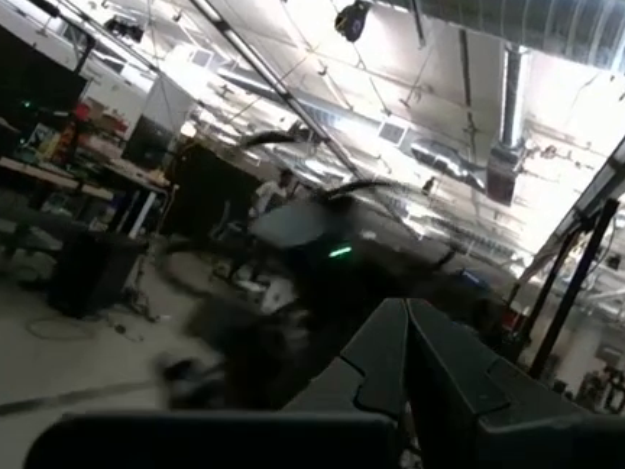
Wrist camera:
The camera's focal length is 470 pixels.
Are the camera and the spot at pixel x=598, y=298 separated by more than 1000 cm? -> Nope
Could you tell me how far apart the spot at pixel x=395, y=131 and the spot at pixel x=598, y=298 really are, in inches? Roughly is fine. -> They're about 125 in apart.
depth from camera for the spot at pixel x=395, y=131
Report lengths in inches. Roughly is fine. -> It's about 232 in away.
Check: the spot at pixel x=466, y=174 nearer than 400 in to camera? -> Yep
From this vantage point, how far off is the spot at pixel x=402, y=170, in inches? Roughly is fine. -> I'd say 230 in.
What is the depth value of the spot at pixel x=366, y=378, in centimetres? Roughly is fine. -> That's 7 cm.
